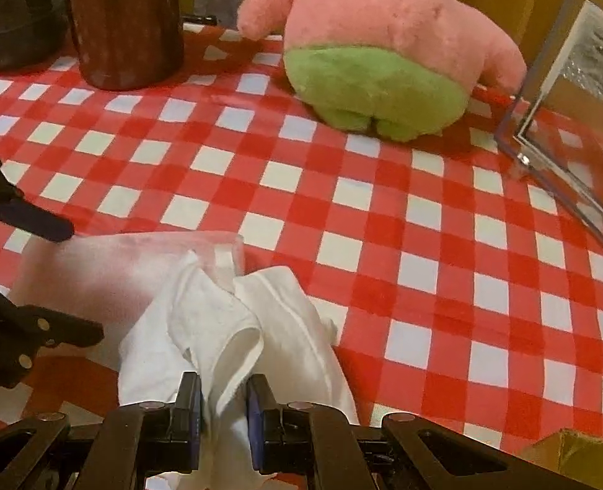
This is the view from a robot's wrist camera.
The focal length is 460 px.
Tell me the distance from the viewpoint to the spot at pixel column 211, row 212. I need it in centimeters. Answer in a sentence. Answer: The spot at pixel column 211, row 212 lies at roughly 31.2 cm from the camera.
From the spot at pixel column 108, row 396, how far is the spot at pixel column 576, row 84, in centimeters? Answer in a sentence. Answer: The spot at pixel column 108, row 396 and the spot at pixel column 576, row 84 sit about 40.2 cm from each other.
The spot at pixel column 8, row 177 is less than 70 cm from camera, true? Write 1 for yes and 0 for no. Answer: 1
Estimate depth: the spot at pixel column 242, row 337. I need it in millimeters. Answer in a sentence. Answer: The spot at pixel column 242, row 337 lies at roughly 124 mm from the camera.
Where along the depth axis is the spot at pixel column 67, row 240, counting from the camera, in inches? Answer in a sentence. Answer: From the viewpoint of this photo, the spot at pixel column 67, row 240 is 11.3 in away.
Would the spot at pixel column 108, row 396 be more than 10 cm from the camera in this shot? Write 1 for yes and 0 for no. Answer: 1
